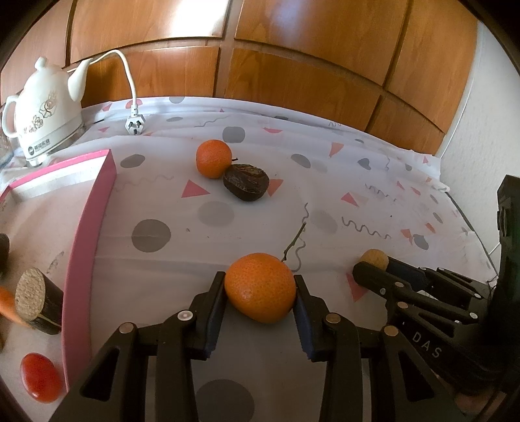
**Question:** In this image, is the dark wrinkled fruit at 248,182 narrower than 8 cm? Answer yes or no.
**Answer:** yes

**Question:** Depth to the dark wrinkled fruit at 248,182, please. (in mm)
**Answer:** I'd say 168 mm.

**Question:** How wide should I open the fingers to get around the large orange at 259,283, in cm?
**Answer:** Approximately 3.9 cm.

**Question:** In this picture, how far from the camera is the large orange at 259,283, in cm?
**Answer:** 9.5 cm from the camera.

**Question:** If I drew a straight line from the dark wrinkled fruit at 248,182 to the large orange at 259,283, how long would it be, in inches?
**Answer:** approx 3.9 in

